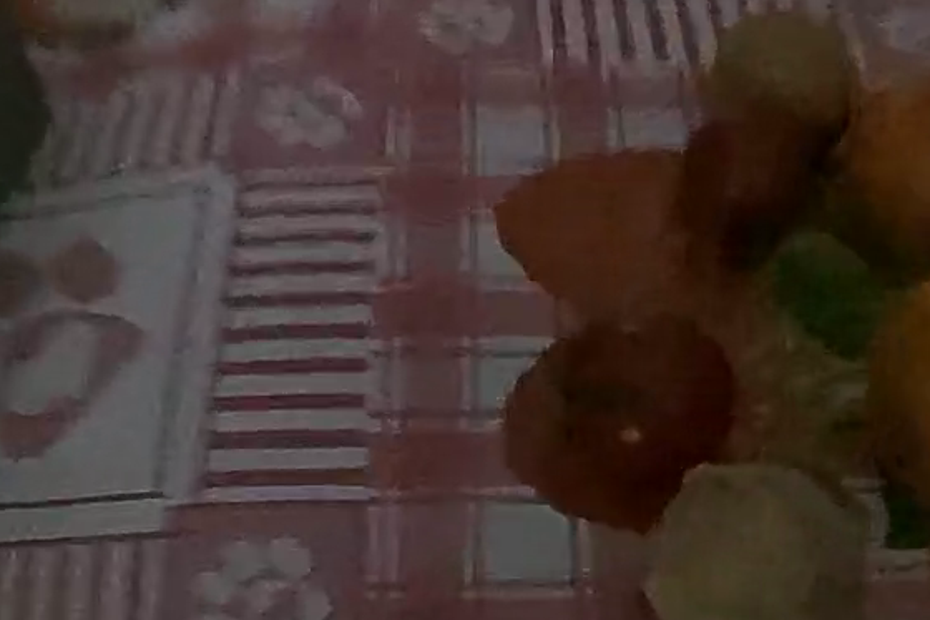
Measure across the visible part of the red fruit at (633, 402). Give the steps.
Physical size ≈ 3.3 cm
Edge pixels: (541, 498), (702, 332)
Size in pixels = sqrt((702 - 541)^2 + (498 - 332)^2) = 231 px
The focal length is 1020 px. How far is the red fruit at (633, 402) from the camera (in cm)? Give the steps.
Distance from the camera = focal length * physical size / size in pixels = 1020 * 3.3 / 231 = 14.6 cm
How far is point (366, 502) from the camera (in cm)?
14.4
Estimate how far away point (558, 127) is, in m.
0.178
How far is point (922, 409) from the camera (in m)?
0.127
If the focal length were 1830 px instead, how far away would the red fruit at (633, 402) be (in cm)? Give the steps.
Distance from the camera = focal length * physical size / size in pixels = 1830 * 3.3 / 231 = 26.1 cm
